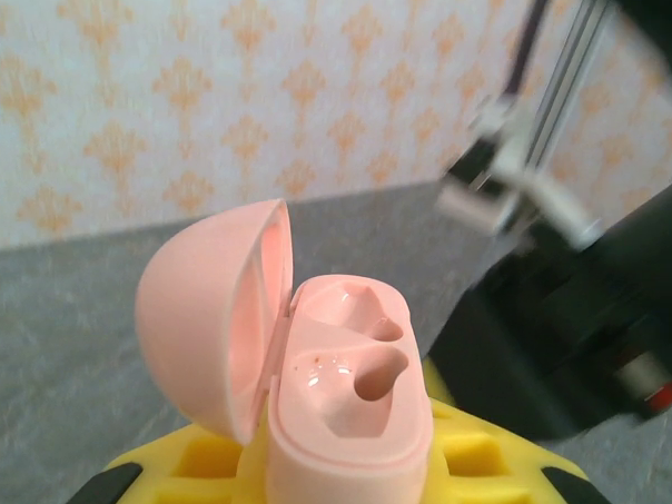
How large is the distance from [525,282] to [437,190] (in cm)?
57.0

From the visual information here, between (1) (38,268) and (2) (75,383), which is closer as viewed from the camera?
(2) (75,383)

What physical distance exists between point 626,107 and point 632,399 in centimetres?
71.4

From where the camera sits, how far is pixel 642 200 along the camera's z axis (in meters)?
0.692

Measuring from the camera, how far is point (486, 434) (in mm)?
68

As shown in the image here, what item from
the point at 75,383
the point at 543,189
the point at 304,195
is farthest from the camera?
the point at 304,195

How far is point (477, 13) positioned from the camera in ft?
1.960

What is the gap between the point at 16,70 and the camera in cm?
37.6

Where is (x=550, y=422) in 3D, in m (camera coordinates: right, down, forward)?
(0.068, 0.054, 0.137)

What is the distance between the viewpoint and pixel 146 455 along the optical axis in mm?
66

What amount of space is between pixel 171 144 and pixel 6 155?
15.1 cm

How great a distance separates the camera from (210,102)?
0.478 metres

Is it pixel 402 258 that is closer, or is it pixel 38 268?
pixel 38 268

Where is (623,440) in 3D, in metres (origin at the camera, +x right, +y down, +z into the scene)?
(0.239, 0.156, 0.359)

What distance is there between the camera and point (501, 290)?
162 millimetres

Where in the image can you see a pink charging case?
(345, 432)

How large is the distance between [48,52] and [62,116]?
0.182 feet

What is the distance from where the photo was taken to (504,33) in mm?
643
